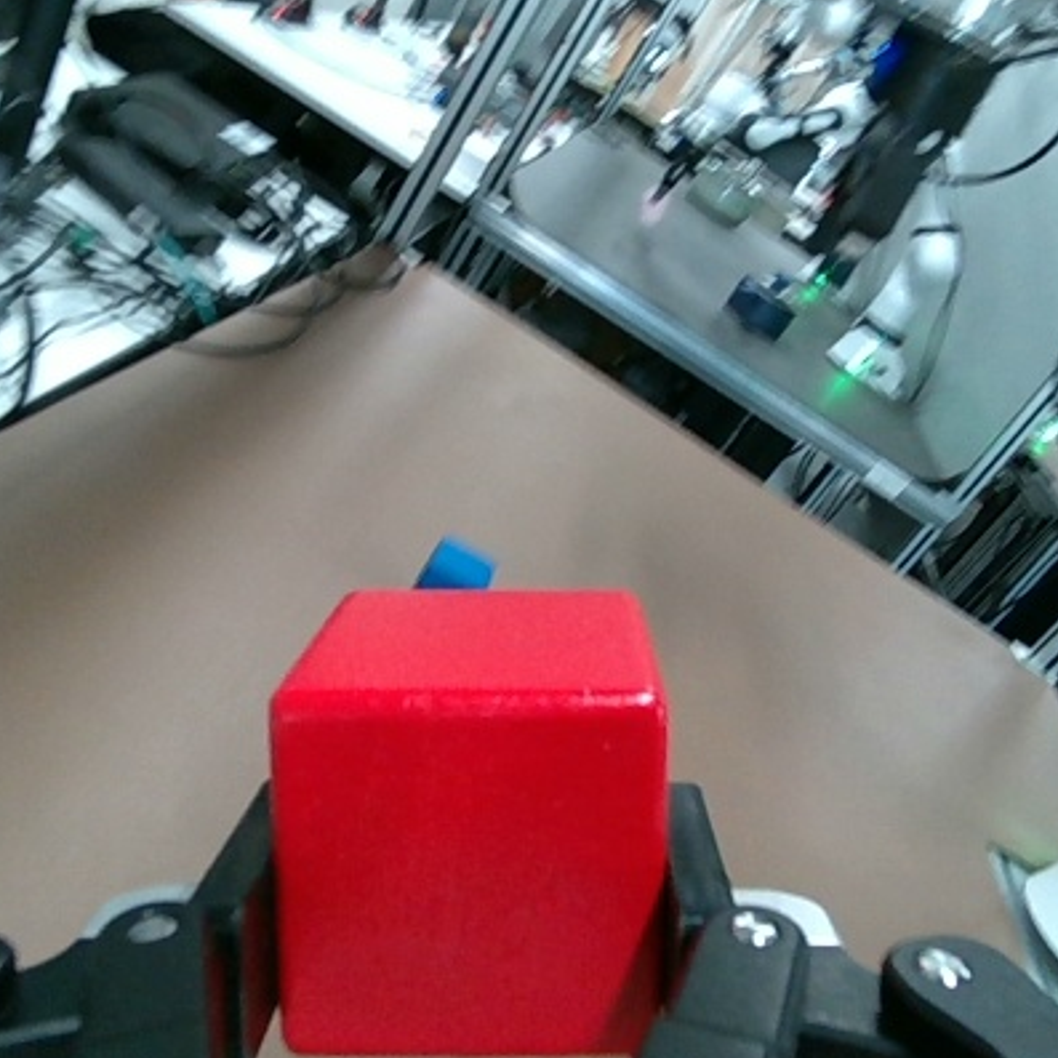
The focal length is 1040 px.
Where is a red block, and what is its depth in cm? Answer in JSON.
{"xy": [467, 742], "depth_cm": 12.5}
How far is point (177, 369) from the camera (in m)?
0.925
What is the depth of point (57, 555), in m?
0.661
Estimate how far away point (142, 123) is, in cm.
119.1
